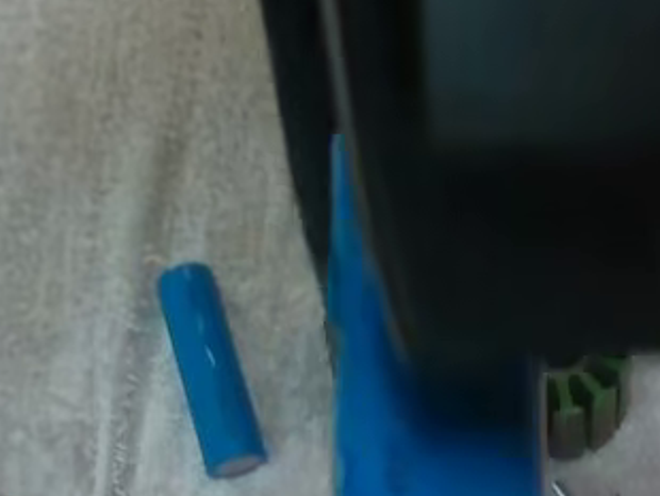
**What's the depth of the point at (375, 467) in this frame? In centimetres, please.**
9.0 cm

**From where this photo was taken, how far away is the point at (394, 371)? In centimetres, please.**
9.0 cm

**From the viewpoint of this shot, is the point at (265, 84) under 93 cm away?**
Yep

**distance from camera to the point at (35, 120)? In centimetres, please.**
44.7 cm

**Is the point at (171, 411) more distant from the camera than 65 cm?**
Nope

